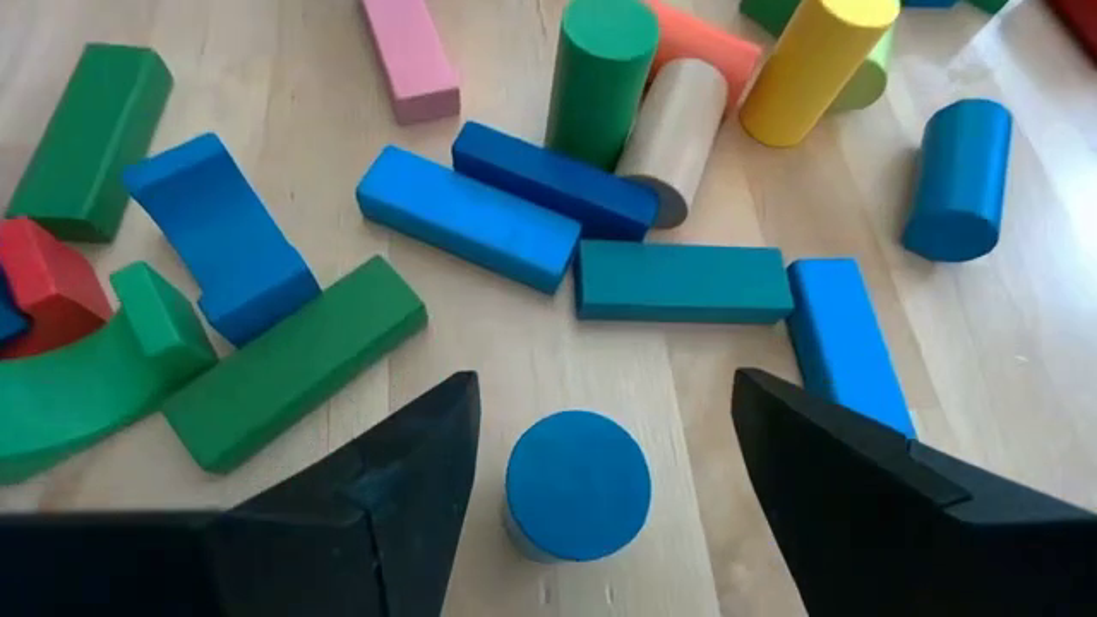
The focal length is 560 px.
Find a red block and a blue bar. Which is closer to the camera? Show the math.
Red block: pixel (59, 293), depth ≈ 14.7 cm
Blue bar: pixel (470, 220), depth ≈ 18.5 cm
Comparison: 14.7 < 18.5
Answer: red block
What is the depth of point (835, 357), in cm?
17.9
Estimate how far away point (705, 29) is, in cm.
21.5
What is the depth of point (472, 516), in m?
0.163
